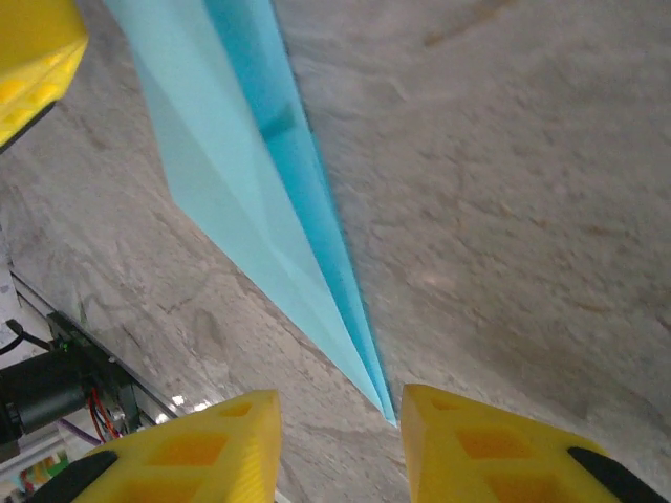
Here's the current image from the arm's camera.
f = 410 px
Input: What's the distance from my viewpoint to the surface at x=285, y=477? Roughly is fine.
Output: around 8 in
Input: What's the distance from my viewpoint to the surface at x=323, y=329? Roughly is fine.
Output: around 6 in
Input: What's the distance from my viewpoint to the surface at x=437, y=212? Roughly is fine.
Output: around 4 in
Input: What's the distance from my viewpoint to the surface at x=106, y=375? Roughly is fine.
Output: around 13 in
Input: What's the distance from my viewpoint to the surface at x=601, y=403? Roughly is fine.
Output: around 3 in
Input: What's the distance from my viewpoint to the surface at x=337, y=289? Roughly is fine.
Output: around 5 in
